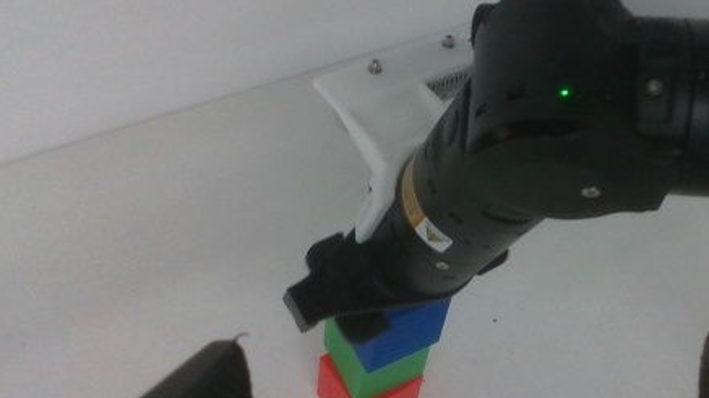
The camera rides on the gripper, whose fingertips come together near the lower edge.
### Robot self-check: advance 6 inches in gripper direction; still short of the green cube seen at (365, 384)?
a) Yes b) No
a

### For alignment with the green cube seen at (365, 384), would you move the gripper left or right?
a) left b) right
a

